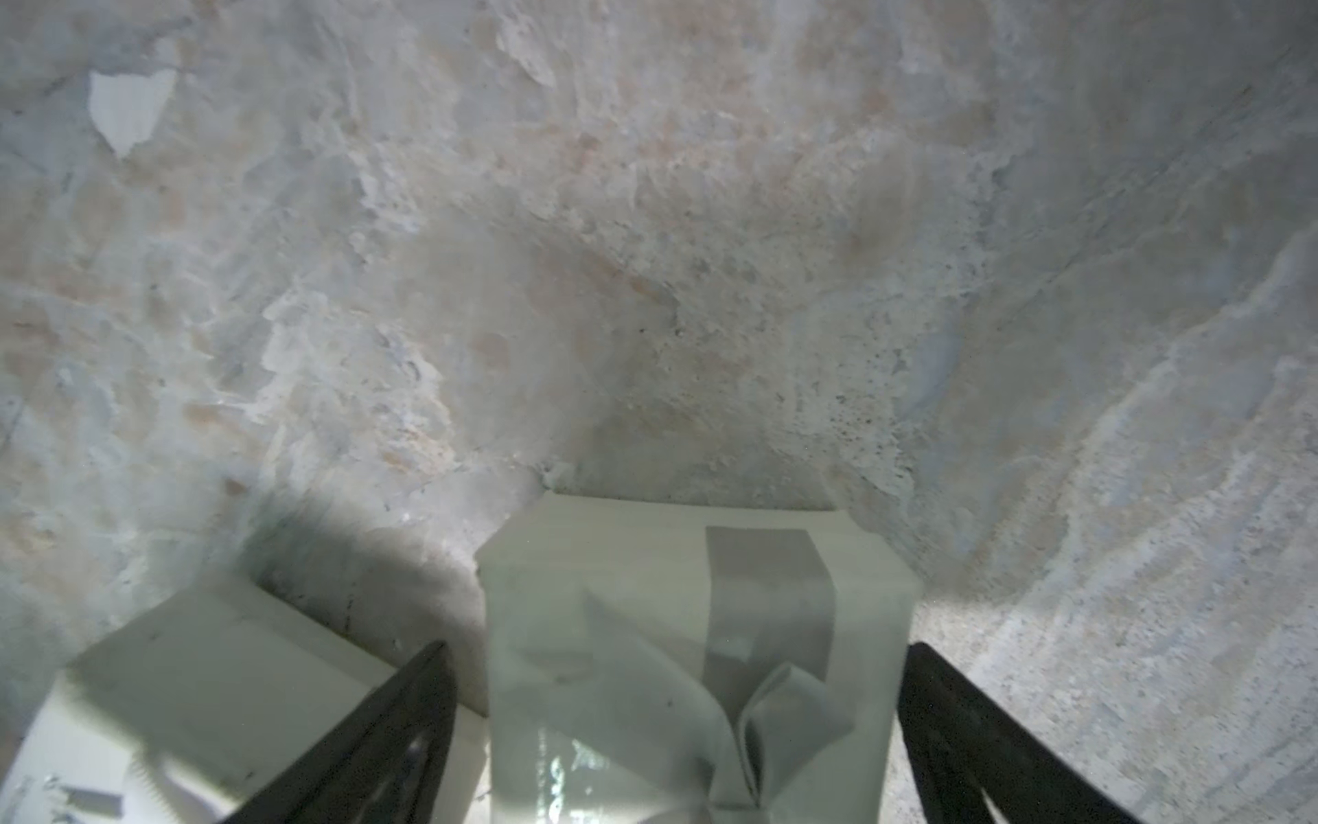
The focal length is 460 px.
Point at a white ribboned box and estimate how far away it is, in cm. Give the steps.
Position in the image: (697, 639)
Edges: (489, 658), (904, 658)
Span in the image = 904 - 489 = 415 px
Real span ≈ 6.8 cm
Distance from the camera = focal length · real span / span in the image = 460 · 6.8 / 415 = 7.5 cm
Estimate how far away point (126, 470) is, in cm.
11.1
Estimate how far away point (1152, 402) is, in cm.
10.9
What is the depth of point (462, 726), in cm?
11.2
